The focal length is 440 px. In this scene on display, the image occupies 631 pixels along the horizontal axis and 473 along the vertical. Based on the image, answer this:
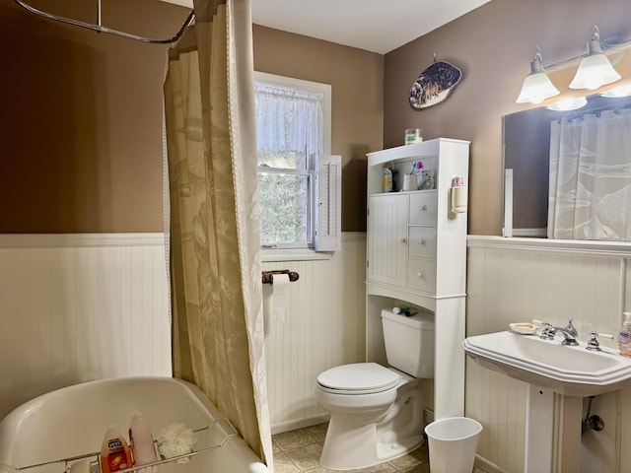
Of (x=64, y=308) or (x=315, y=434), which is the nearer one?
(x=64, y=308)

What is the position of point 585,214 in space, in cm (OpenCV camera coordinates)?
(118, -10, 194)

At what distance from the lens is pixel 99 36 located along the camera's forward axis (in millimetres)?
2262

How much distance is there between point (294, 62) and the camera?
2.83 metres

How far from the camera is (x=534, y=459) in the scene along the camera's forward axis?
5.96ft

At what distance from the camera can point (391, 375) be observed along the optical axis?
251 cm

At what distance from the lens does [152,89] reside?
2395mm

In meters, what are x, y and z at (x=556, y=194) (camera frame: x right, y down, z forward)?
(1.12, -0.19, 2.04)

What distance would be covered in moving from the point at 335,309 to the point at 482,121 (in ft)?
4.92

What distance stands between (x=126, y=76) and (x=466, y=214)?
2.00 metres

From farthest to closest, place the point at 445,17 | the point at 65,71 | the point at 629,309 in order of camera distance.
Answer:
1. the point at 445,17
2. the point at 65,71
3. the point at 629,309

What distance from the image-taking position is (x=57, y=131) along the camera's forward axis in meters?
2.18

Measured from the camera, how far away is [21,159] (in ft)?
6.91

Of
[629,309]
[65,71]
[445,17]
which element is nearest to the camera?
[629,309]

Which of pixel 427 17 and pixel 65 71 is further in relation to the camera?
pixel 427 17

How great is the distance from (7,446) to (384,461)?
1.82 metres

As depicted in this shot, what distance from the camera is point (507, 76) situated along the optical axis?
230 centimetres

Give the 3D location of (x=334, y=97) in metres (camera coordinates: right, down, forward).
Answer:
(0.13, -0.94, 2.98)

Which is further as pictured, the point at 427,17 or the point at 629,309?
the point at 427,17

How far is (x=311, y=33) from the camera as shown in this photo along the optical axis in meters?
2.84

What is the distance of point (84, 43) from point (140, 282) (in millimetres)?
1251

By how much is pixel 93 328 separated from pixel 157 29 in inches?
64.6

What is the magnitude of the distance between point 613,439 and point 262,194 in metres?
2.19
